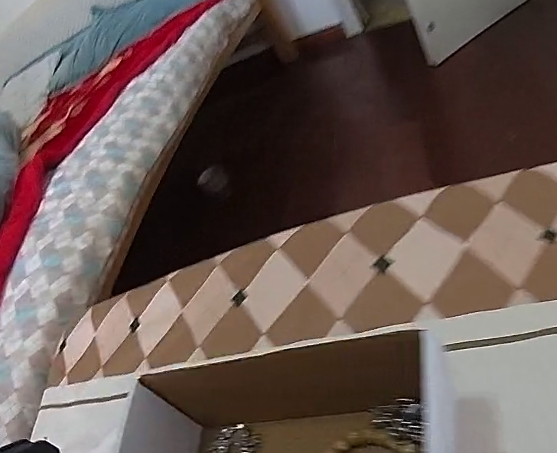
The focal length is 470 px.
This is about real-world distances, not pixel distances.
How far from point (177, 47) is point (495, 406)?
3.816 ft

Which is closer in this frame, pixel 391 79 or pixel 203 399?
pixel 203 399

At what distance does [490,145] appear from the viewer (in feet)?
3.509

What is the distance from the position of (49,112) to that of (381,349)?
5.804 feet

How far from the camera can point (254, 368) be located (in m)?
0.241

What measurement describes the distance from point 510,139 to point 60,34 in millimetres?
1962

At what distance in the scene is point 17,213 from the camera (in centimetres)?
72.3

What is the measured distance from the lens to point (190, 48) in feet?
3.797

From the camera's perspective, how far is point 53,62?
74.92 inches

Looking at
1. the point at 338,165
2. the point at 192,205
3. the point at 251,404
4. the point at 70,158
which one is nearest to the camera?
the point at 251,404

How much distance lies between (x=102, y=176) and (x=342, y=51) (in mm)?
1406

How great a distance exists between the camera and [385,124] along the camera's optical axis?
4.367 ft

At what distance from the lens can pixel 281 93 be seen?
182.6cm

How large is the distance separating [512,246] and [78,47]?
1980mm

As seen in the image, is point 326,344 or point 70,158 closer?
point 326,344

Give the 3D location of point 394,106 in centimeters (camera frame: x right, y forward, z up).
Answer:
(33.4, 138.1, 37.6)

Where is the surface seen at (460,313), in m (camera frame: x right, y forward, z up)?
(0.112, 0.272, -0.050)

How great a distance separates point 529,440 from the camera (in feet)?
0.647

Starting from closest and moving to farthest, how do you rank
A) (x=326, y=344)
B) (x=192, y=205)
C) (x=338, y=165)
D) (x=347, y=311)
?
1. (x=326, y=344)
2. (x=347, y=311)
3. (x=338, y=165)
4. (x=192, y=205)

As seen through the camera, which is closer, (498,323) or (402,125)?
(498,323)

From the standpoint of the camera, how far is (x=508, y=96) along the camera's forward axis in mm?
1184

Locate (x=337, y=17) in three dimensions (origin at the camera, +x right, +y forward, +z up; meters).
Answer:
(0.223, 1.958, 0.947)

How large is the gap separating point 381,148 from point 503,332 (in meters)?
1.048
